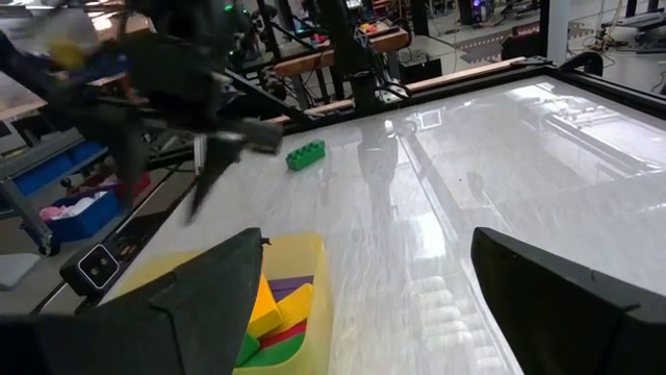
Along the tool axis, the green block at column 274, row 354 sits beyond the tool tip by 8.4 centimetres.
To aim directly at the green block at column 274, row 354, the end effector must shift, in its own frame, down.
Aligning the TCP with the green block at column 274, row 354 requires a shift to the left.
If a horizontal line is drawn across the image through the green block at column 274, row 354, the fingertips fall above it.
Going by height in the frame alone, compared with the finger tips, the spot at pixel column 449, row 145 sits higher.
